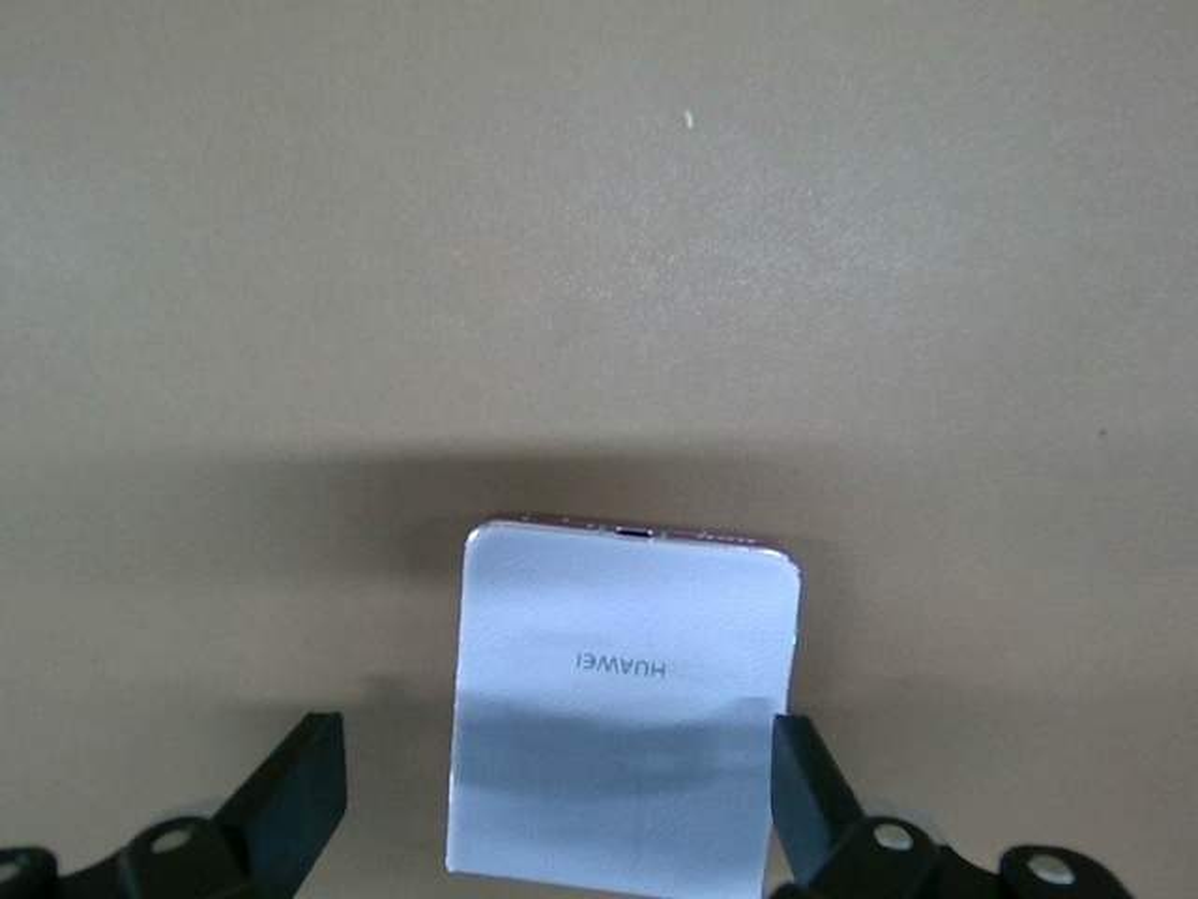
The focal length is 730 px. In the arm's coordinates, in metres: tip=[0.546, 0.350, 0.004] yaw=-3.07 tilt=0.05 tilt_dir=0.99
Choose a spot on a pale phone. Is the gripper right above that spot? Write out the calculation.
Pale phone: pixel (626, 650)
Where the gripper would land: (559, 732)
Gap right in the picture ≈ 0.015 m
Gap up in the picture ≈ 0.020 m
Picture right, in the arm's axes = (cos(yaw), sin(yaw)) = (cos(-3.07), sin(-3.07)) = (-0.997, -0.072)
Picture up, in the arm's axes = (-sin(yaw), cos(yaw)) = (0.072, -0.997)
Move = gap right * picture right + gap up * picture up = 0.015 * (-0.997, -0.072) + 0.020 * (0.072, -0.997) = (-0.014, -0.021) m
Goal = tip + move = (0.546, 0.350) + (-0.014, -0.021) = (0.532, 0.329) m
Distance to move = sqrt((-0.014)^2 + (-0.021)^2) = 0.025 m
Lined up (within 0.02 m)? 0.025 >= 0.02, so no
